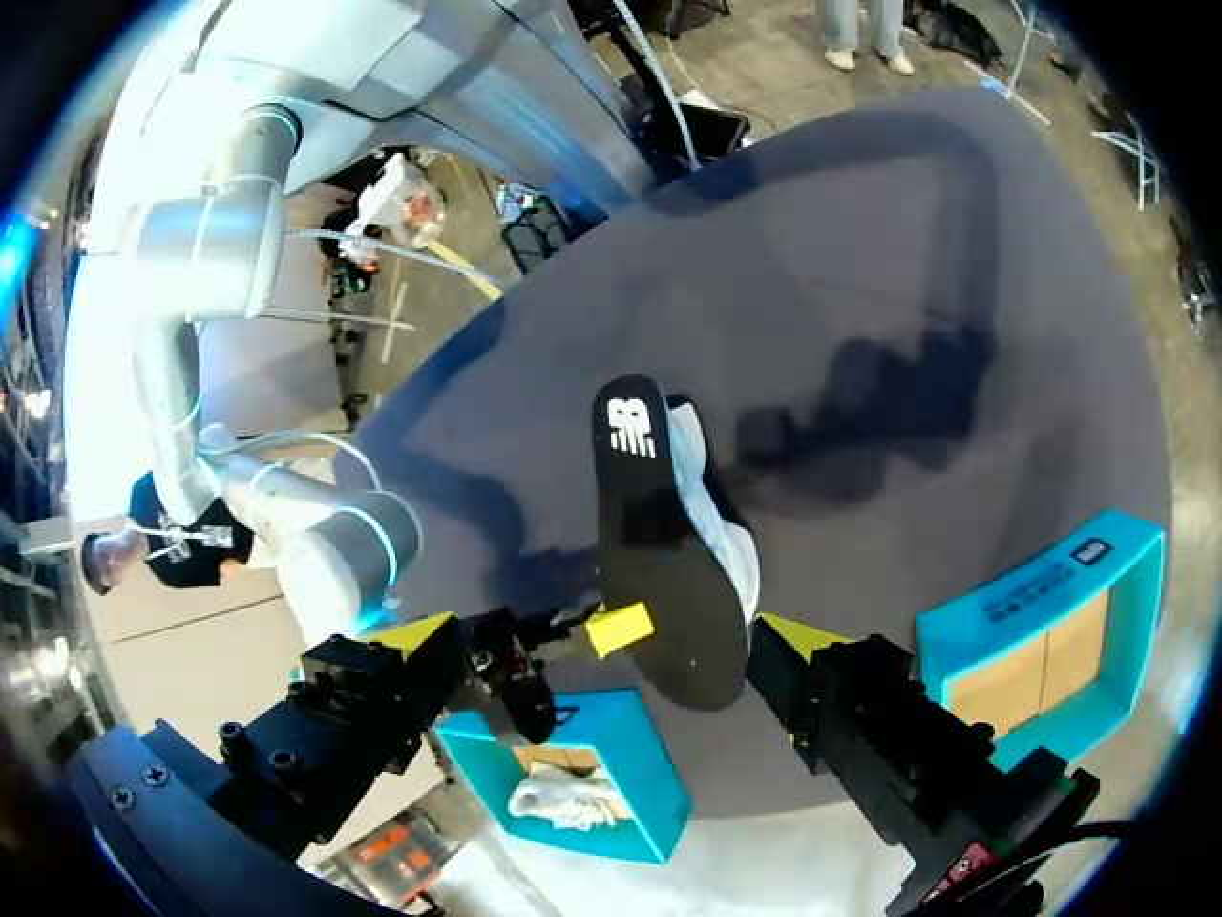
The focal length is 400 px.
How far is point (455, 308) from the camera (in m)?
1.667
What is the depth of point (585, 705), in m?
0.541
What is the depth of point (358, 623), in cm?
30.6
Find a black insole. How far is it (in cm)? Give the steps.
Position in the image: (655, 562)
Opposite edges: (600, 569), (696, 533)
Span in pixels = sqrt((696 - 600)**2 + (569 - 533)**2) = 103 px
True span ~ 6.9 cm
Depth = focal length * true span / span in pixels = 400 * 6.9 / 103 = 26.8 cm
